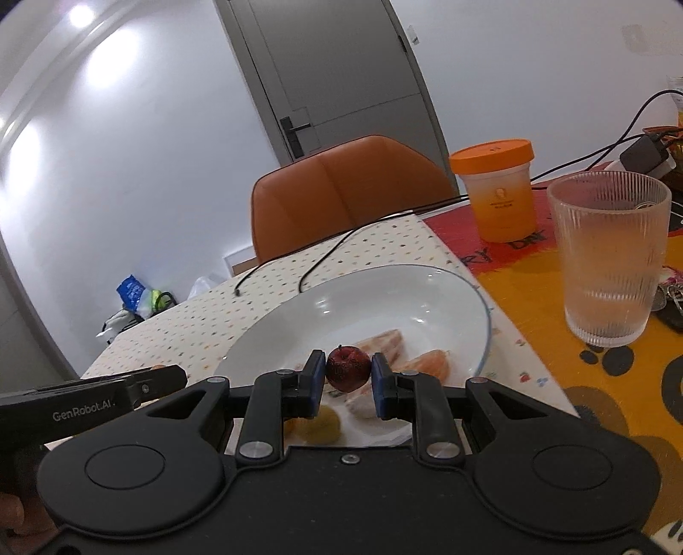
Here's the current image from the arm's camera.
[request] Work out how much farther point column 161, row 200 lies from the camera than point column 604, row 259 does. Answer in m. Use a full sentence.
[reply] The extra depth of point column 161, row 200 over point column 604, row 259 is 1.45m.
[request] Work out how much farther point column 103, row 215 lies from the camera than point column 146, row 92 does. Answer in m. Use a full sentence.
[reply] The extra depth of point column 103, row 215 over point column 146, row 92 is 0.26m.
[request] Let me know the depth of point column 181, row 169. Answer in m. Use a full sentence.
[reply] Measured from the camera, point column 181, row 169 is 1.53m away.
